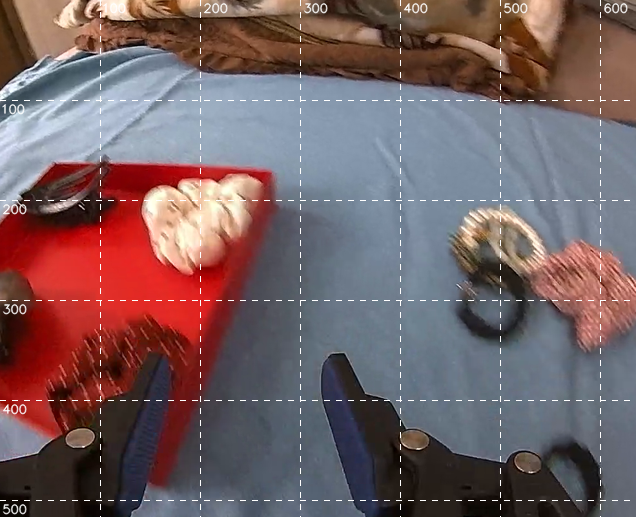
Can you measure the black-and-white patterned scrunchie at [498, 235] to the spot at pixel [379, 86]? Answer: 11.1 inches
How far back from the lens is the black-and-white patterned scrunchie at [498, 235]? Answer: 11.2 inches
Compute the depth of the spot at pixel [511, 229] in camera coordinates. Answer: 11.4 inches
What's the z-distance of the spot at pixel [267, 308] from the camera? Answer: 10.1 inches
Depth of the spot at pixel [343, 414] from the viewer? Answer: 3.7 inches
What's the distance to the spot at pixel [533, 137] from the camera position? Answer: 15.5 inches
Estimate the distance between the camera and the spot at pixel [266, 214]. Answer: 11.7 inches
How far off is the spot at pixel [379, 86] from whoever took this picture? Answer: 18.7 inches
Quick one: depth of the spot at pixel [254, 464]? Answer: 7.3 inches
